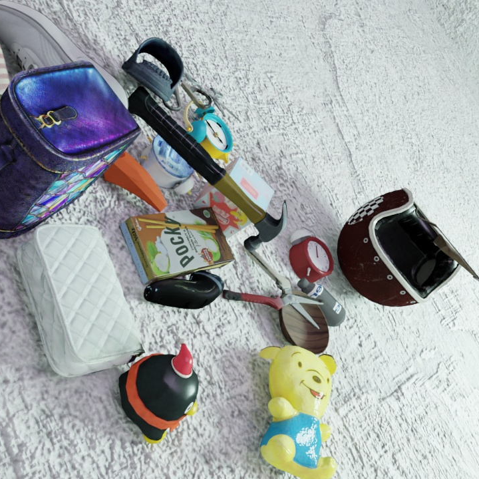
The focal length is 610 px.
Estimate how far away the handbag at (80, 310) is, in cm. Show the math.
Edges: (51, 224), (99, 371)
Real size across the view ≈ 20.2 cm
Size in pixels = sqrt((99 - 51)^2 + (371 - 224)^2) = 155 px
Distance from the camera = focal length * real size / size in pixels = 610 * 20.2 / 155 = 79.5 cm
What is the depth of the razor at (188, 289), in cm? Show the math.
Edges: (146, 300), (224, 282)
Real size across the view ≈ 12.2 cm
Size in pixels = sqrt((224 - 146)^2 + (300 - 282)^2) = 80 px
Distance from the camera = focal length * real size / size in pixels = 610 * 12.2 / 80 = 93.0 cm
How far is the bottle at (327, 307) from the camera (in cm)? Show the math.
Edges: (303, 278), (340, 324)
Real size across the view ≈ 11.1 cm
Size in pixels = sqrt((340 - 303)^2 + (324 - 278)^2) = 59 px
Distance from the camera = focal length * real size / size in pixels = 610 * 11.1 / 59 = 114.8 cm
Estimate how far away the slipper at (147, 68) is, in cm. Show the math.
Edges: (135, 50), (178, 85)
Real size across the view ≈ 9.2 cm
Size in pixels = sqrt((178 - 135)^2 + (85 - 50)^2) = 55 px
Distance from the camera = focal length * real size / size in pixels = 610 * 9.2 / 55 = 102.0 cm
